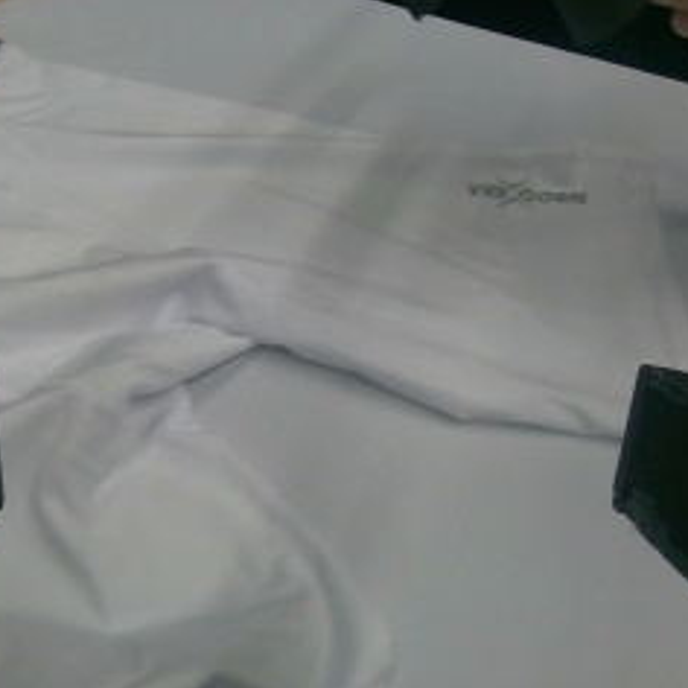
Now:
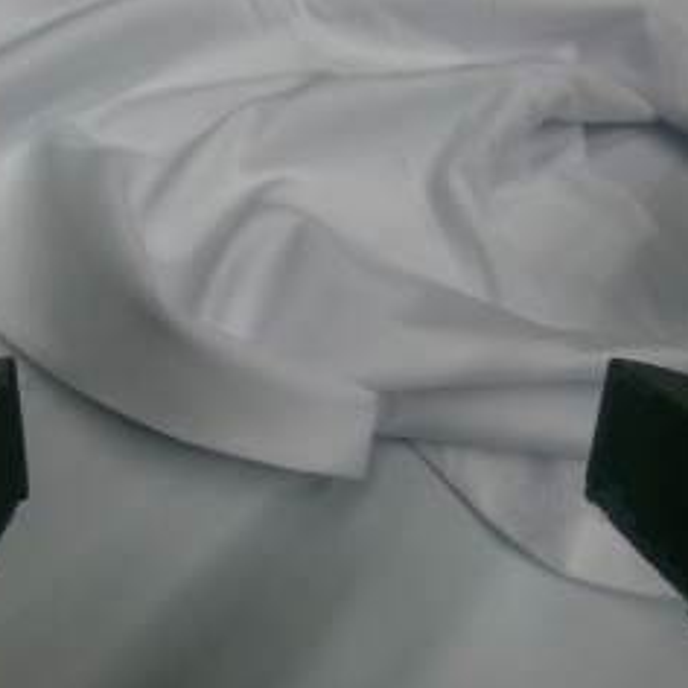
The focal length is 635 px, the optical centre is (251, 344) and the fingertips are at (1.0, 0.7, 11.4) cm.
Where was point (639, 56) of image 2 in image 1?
[225, 301]
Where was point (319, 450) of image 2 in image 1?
out of view
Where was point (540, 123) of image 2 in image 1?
[132, 402]
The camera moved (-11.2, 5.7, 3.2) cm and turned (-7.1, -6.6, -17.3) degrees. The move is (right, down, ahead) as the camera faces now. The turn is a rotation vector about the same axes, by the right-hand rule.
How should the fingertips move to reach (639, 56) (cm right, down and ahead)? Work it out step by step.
Match in image 1: (225, 301)
Lens distortion: small
With the camera's turn undone = (225, 301) rotated by (7.1, 6.6, 17.3) degrees = (324, 227)
Disparity in x = 324 − 639 = -315 px
Pixels from centre = 324 − 251 = 73 px
Depth = (focal length × move right − pixels from centre × move ahead) / disparity = (635 × (-11.2) − 73 × 3.2) / (-315) = (-7112 − 233.6) / (-315) = -7345.6 / (-315) = 23.3 cm
Right of the camera ≈ 14.4 cm
Down from the camera ≈ -10.7 cm
Offset = (right, down, depth) − fingertips = (14.4, -10.7, 23.3) − (1.0, 0.7, 11.4) = (13.4, -11.4, 11.9) cm
Between the fingers? no
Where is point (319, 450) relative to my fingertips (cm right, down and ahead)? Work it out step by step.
Match in image 1: out of view, so can't triangulate
Depth ≈ 14.3 cm
Right of the camera = (x − centre x) × depth / focal length = (319 − 251) × 14.3 / 635 = 1.5 cm
Down from the camera = (y − centre y) × depth / focal length = (450 − 344) × 14.3 / 635 = 2.4 cm
Offset = (right, down, depth) − fingertips = (1.5, 2.4, 14.3) − (1.0, 0.7, 11.4) = (0.5, 1.7, 2.9) cm
Between the fingers? no
